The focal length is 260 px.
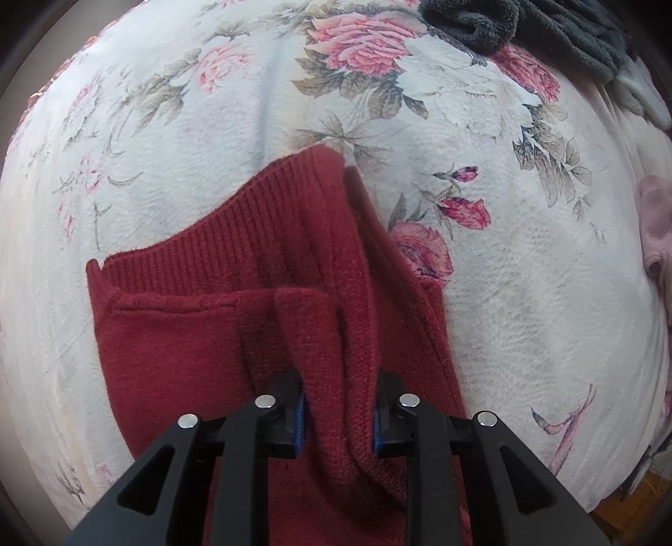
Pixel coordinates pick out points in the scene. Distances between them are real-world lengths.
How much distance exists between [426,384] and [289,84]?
259 millimetres

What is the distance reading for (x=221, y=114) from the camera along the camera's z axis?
7.34 inches

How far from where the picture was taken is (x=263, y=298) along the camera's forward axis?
13.4 centimetres

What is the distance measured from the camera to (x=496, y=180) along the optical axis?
0.507 feet

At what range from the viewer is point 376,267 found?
150 millimetres

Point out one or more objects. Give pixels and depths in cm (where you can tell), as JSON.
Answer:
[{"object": "sweater", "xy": [201, 336], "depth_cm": 13.4}, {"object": "dark grey garment", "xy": [546, 30]}, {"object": "pale pink garment", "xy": [655, 227]}, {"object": "bedspread", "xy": [524, 294], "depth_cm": 15.0}]

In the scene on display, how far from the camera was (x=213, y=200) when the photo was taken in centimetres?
18.0

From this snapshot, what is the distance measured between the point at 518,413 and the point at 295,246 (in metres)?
0.202

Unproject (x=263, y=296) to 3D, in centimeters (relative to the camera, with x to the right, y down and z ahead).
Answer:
(-3.8, 0.6, 13.4)

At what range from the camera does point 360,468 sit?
0.079 metres

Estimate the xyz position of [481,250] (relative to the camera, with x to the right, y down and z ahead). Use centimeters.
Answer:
(9.9, -2.3, 15.4)

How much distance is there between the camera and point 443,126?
16.1cm

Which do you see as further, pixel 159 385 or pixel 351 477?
pixel 159 385

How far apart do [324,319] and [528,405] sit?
0.590 ft

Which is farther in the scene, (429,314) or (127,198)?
(127,198)

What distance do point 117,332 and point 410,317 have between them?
0.194 metres

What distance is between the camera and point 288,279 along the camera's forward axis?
0.134 metres
